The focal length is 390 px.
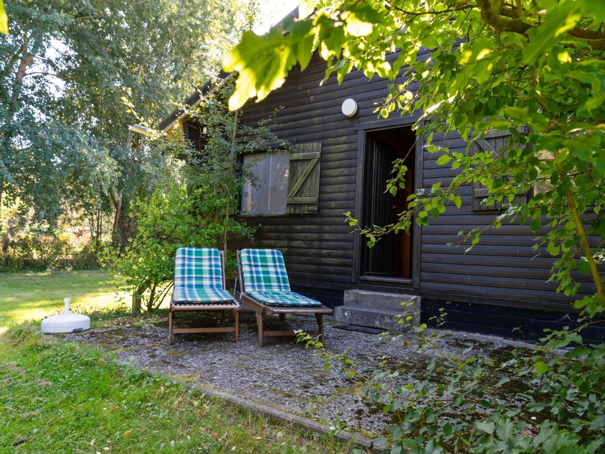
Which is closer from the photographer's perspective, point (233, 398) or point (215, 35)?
point (233, 398)

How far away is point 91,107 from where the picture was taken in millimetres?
12164

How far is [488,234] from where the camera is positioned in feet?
15.7

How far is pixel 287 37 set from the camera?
2.29ft

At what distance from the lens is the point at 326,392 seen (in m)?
2.75

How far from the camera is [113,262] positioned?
17.4 ft

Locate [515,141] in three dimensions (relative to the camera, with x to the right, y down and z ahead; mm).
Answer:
(873, -352, 1608)

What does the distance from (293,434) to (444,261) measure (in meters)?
3.54

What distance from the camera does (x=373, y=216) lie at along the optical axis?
20.1 feet

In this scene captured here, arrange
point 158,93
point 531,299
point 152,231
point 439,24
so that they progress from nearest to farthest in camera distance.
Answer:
1. point 439,24
2. point 531,299
3. point 152,231
4. point 158,93

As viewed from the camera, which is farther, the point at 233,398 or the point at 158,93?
the point at 158,93

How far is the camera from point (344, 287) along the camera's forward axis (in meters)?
5.88

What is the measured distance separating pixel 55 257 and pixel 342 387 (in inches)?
536

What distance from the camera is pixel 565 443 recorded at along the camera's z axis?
0.97 m

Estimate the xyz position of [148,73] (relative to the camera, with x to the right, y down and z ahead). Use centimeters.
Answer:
(-500, -499, 1277)

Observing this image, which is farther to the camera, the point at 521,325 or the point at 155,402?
the point at 521,325

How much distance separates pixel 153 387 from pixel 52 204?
9148mm

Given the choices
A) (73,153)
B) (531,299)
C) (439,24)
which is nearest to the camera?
(439,24)

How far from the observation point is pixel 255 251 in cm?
532

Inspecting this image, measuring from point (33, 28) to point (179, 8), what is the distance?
15.5 feet

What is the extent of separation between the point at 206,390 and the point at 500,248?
3764mm

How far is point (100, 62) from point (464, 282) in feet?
35.4

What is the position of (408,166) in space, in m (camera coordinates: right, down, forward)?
(2.11, -1.20, 7.81)
